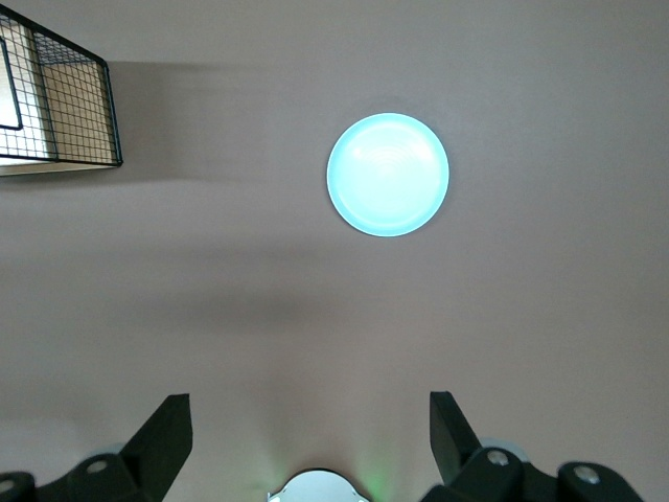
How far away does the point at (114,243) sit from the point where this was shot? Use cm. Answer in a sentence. The camera sees the point at (114,243) at a depth of 65.8 centimetres.
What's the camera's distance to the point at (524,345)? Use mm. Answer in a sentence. The point at (524,345) lies at roughly 675 millimetres from the camera.
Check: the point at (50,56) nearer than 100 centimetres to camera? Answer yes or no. yes
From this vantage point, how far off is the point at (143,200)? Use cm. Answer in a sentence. Measured from the camera, the point at (143,200) is 64.4 centimetres away.
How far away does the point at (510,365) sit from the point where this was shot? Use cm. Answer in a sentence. The point at (510,365) lies at roughly 68.1 centimetres from the camera.
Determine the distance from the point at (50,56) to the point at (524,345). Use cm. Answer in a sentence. A string stretched from the point at (50,56) to the point at (524,345) would measure 80.9 centimetres.
